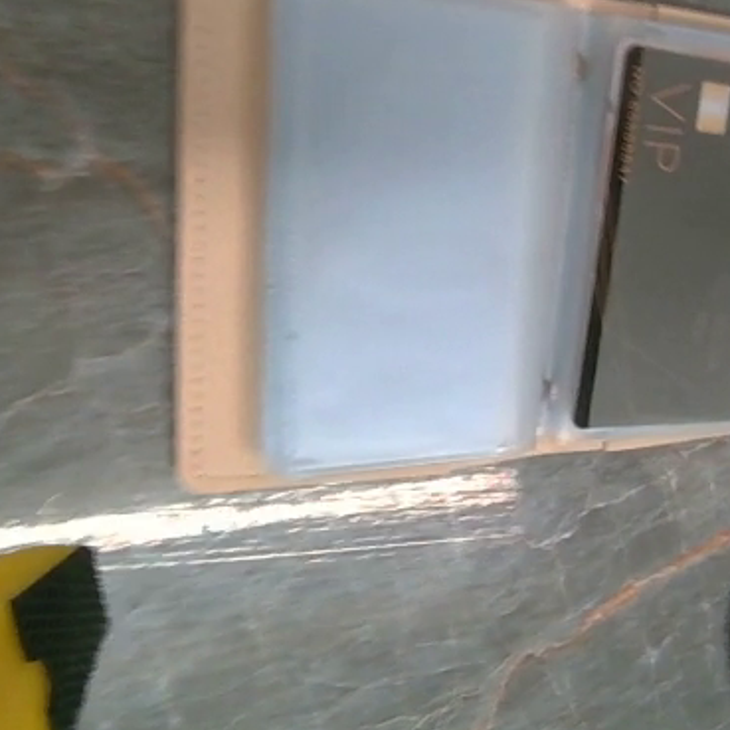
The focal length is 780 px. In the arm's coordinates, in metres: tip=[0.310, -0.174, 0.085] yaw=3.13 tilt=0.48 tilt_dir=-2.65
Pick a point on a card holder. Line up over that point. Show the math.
Card holder: pixel (228, 212)
Spot straight below the gripper: (278, 404)
Offset right in the picture ≈ -0.006 m
Offset up in the picture ≈ 0.038 m
Picture right, in the arm's axes = (cos(yaw), sin(yaw)) = (cos(3.13), sin(3.13)) = (-1.000, 0.012)
Picture up, in the arm's axes = (-sin(yaw), cos(yaw)) = (-0.012, -1.000)
Move = offset right * picture right + offset up * picture up = -0.006 * (-1.000, 0.012) + 0.038 * (-0.012, -1.000) = (0.006, -0.038) m
New position = tip + move = (0.310, -0.174) + (0.006, -0.038) = (0.316, -0.212) m
Distance to move = sqrt(0.006^2 + (-0.038)^2) = 0.038 m
Lined up to begin with (within 0.02 m)? 0.038 >= 0.02, so no
